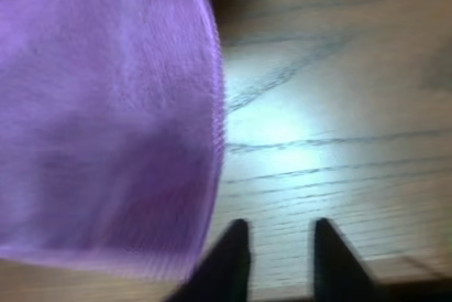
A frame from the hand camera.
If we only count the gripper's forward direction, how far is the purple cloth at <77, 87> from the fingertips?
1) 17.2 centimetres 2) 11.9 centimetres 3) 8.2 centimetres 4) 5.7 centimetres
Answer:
2)
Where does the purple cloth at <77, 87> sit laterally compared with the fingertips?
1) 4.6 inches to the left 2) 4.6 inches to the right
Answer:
1)
